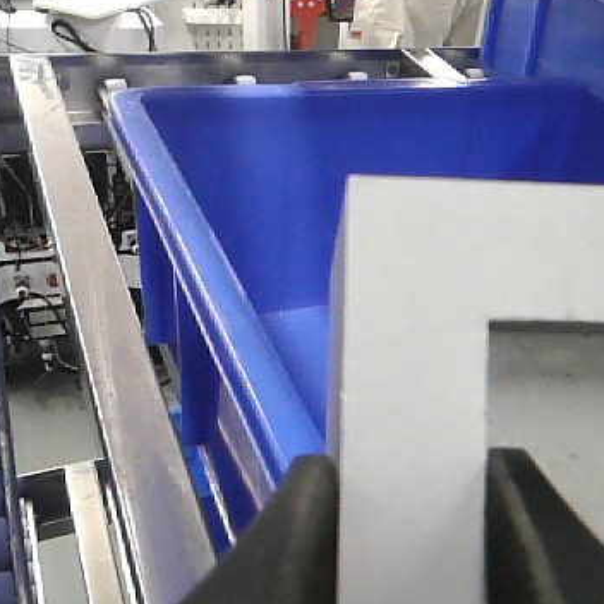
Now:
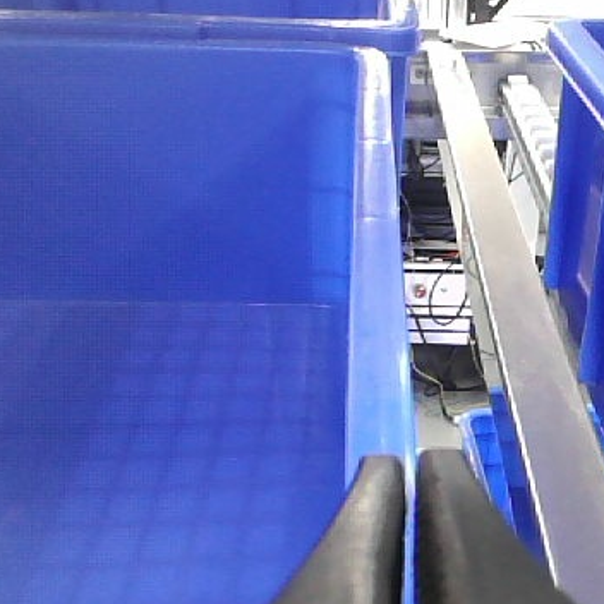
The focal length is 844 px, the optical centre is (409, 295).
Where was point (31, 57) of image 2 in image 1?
out of view
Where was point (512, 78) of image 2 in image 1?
[109, 82]
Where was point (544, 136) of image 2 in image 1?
hidden
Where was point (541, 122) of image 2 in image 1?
hidden
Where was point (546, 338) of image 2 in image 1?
[150, 406]
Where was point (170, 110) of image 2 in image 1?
out of view
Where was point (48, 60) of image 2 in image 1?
out of view
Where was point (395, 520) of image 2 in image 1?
on the gripper
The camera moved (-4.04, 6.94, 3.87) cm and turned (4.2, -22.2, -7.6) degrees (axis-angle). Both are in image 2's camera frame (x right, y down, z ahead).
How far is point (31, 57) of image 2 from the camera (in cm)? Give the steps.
Same point in image 1: out of view, so can't triangulate
Estimated depth ≈ 42.8 cm
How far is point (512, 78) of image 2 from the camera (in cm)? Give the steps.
Same point in image 1: (109, 82)
Lens distortion: small
With the camera's turn undone = (109, 82) rotated by (-4.2, 22.2, 7.6) degrees = (473, 142)
Parallax in y = 142 − 78 = 64 px
Pixels from centre = 142 − 295 = -153 px
Depth = (focal length × move down − pixels from centre × move ahead) / parallax = (844 × 6.94 − (-153) × 3.87) / 64 = (5857.36 − (-592.11)) / 64 = 6449.47 / 64 = 100.8 cm
